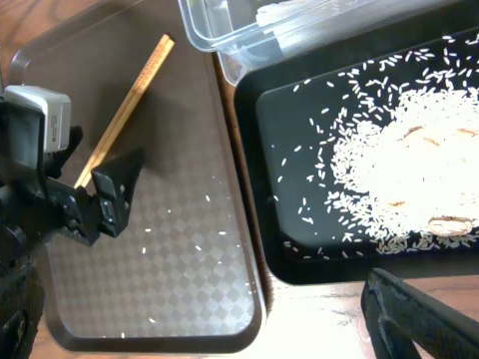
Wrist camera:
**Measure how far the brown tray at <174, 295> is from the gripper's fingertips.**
Measured from the fingertips, the brown tray at <174, 295> is 28.1 centimeters away.

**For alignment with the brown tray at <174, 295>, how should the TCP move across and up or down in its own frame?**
The in-plane displacement from the gripper axis to the brown tray at <174, 295> amounts to 2.8 centimeters left and 19.6 centimeters down.

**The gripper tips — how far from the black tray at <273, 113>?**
From the fingertips, the distance to the black tray at <273, 113> comes to 25.0 centimeters.

